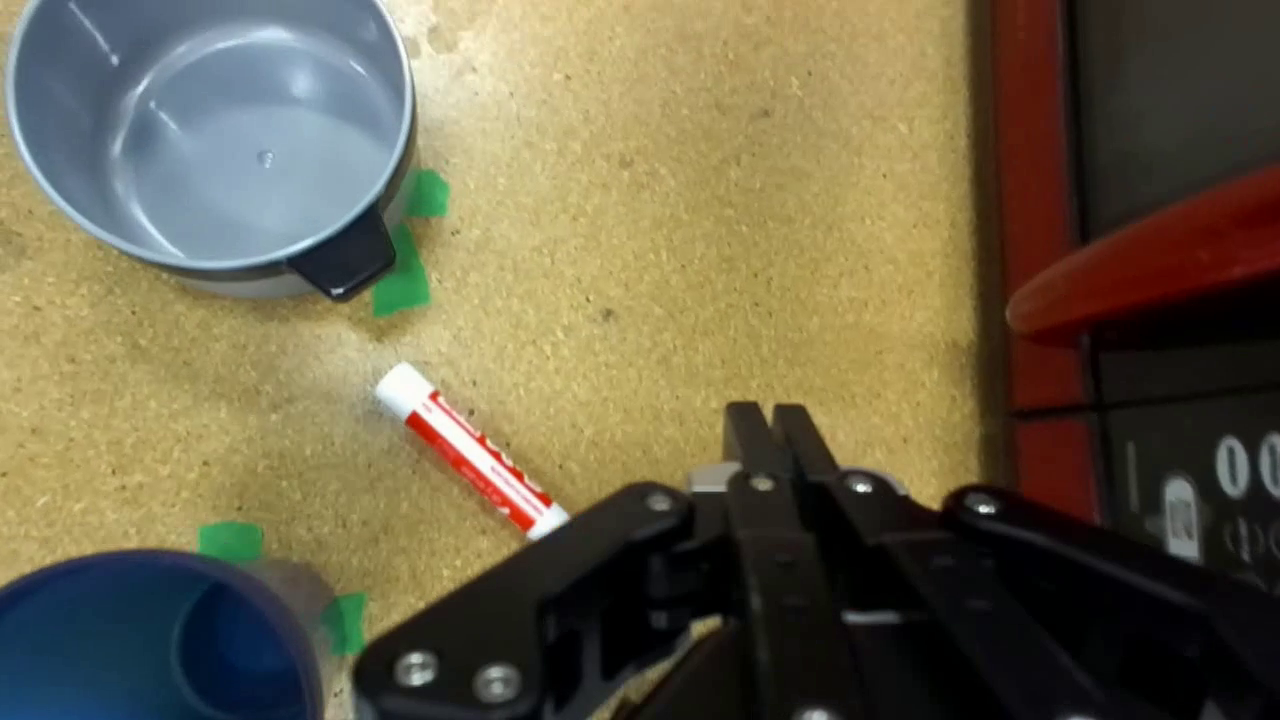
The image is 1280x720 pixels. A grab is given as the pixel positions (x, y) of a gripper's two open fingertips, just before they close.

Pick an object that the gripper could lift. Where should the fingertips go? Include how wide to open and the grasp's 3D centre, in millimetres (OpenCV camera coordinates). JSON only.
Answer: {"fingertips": [[429, 485], [502, 412]], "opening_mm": 41, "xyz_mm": [-70, 35, 298]}

